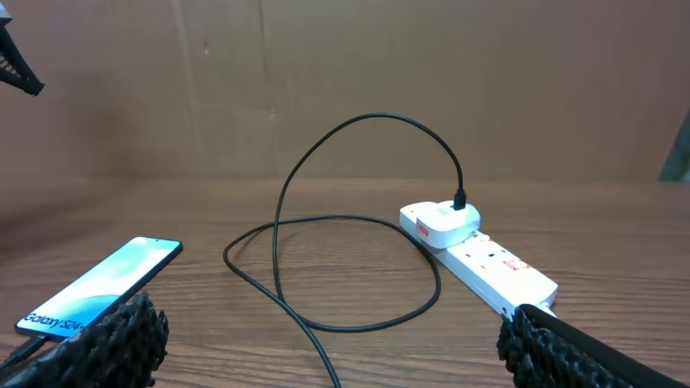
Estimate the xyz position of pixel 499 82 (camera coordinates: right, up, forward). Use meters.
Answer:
(0.250, 0.174, 0.551)

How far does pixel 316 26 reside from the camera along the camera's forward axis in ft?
1.782

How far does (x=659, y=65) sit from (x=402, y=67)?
0.381m

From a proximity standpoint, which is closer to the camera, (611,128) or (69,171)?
(611,128)

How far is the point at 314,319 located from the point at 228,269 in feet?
0.434

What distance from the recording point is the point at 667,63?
518 mm

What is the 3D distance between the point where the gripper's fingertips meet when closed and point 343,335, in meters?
0.241

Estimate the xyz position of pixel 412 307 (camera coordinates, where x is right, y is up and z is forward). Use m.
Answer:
(0.069, -0.113, 0.344)

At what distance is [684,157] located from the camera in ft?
1.875

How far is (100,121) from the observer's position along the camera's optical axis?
0.639 meters

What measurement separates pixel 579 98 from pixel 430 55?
0.809 ft

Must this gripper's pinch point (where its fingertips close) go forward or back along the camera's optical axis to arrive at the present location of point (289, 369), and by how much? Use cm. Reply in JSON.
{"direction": "forward", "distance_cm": 19.2}

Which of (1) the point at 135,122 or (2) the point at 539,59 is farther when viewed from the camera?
(1) the point at 135,122

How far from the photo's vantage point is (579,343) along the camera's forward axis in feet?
0.232

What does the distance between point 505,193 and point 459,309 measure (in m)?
0.291

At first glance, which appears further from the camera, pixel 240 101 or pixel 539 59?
pixel 240 101

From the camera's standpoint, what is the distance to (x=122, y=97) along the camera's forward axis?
0.617 meters

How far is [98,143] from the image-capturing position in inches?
25.89

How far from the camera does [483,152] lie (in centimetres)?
59.8

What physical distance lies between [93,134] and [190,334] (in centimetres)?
52.2

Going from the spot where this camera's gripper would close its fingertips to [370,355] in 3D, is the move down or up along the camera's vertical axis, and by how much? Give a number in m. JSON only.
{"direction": "down", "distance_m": 0.103}

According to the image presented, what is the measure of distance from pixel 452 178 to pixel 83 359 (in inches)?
24.00

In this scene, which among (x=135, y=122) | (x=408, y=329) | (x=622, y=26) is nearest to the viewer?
(x=408, y=329)

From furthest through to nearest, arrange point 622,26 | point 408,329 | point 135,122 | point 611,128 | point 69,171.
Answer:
point 69,171 > point 135,122 > point 611,128 > point 622,26 > point 408,329

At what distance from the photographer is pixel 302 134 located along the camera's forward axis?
2.020ft

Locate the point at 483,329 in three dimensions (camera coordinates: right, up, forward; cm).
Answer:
(12.9, -12.5, 31.8)

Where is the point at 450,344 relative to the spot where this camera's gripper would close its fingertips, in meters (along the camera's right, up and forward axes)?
(0.095, -0.098, 0.209)
